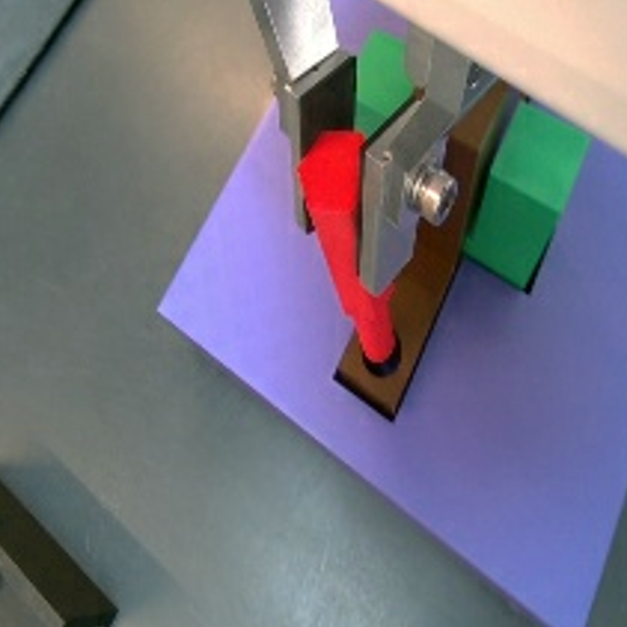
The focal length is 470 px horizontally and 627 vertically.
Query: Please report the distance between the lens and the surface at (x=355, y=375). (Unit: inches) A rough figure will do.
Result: 9 inches or so.
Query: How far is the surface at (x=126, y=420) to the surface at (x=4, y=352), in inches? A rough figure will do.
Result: The distance is about 4 inches.
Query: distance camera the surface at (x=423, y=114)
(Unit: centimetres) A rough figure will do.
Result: 11 centimetres or so.
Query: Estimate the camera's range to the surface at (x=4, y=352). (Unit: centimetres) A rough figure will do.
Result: I'd say 32 centimetres.
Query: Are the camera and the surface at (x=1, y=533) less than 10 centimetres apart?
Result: no
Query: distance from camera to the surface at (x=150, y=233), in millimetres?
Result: About 331 millimetres from the camera.
